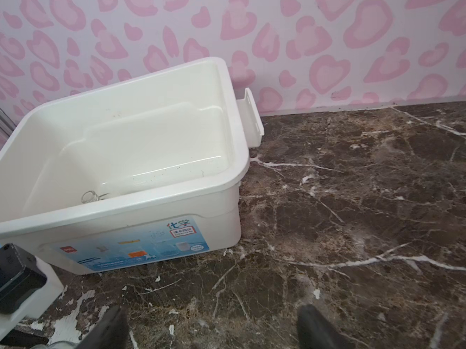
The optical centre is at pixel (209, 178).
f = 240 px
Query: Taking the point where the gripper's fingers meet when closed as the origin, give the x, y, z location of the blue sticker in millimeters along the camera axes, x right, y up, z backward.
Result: (-55, -17, -210)
